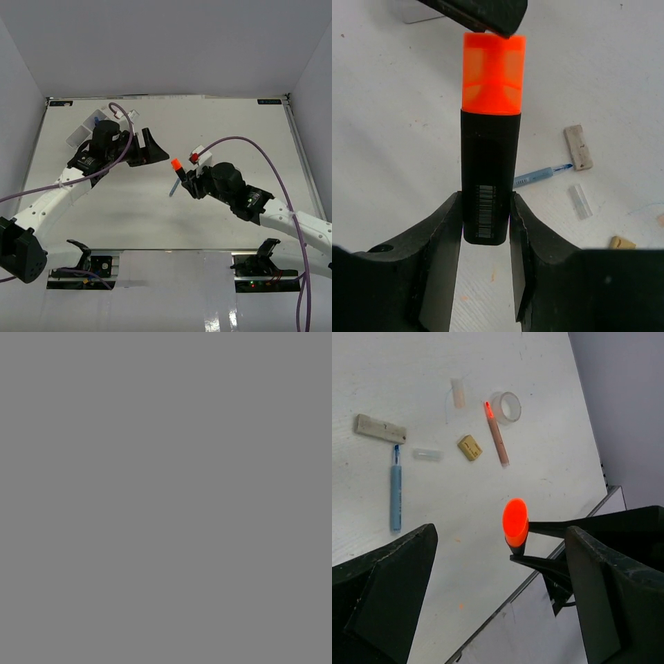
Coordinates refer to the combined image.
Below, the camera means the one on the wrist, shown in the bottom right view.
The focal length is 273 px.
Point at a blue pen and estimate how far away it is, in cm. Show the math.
Pixel: (395, 487)
Opposite edges: (396, 445), (396, 532)
Apparent span = 532 − 445 = 87 px
Real span ≈ 10.6 cm
Depth = focal length × real span / apparent span = 273 × 10.6 / 87 = 33.3 cm
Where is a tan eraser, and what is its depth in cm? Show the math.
Pixel: (470, 447)
Opposite edges: (462, 438), (478, 457)
Apparent span = √((478 − 462)² + (457 − 438)²) = 25 px
Real span ≈ 3.6 cm
Depth = focal length × real span / apparent span = 273 × 3.6 / 25 = 39.3 cm
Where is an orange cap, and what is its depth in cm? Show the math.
Pixel: (514, 522)
Opposite edges: (502, 523), (528, 523)
Apparent span = 528 − 502 = 26 px
Real span ≈ 1.8 cm
Depth = focal length × real span / apparent span = 273 × 1.8 / 26 = 18.9 cm
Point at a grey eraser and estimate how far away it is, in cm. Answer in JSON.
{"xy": [380, 429], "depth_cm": 30.7}
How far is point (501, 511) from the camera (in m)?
0.453
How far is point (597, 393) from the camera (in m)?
0.672
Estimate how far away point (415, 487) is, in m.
0.348
